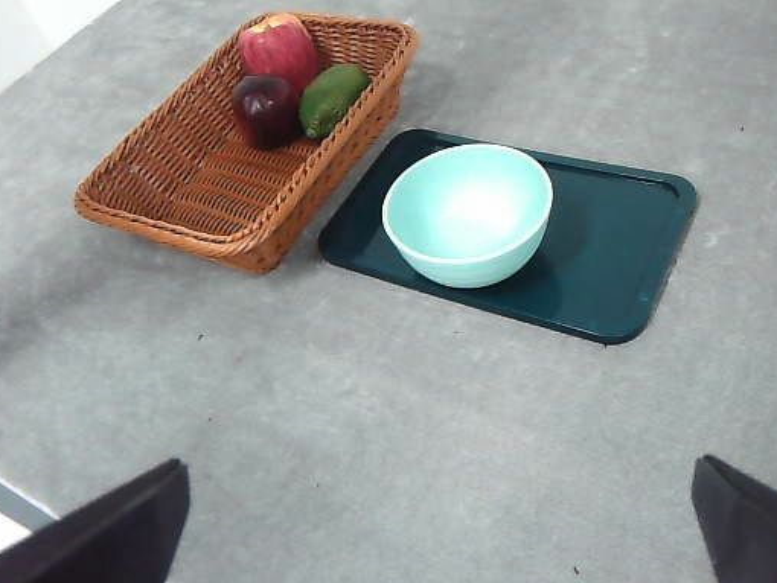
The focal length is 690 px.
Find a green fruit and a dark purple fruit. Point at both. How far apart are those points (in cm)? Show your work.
Green fruit: at (332, 99), depth ≈ 58.5 cm
Dark purple fruit: at (262, 108), depth ≈ 59.2 cm
Gap in the image plane ≈ 6.1 cm
Depth gap = 59.2 - 58.5 = 0.7 cm
Distance = √(gap in the image plane² + depth gap²) = √(6.1² + 0.7²) = 6.1 cm
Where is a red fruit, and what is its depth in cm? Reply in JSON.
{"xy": [279, 46], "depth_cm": 62.1}
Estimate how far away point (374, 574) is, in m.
0.390
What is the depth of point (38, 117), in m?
0.753
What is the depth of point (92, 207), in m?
0.544
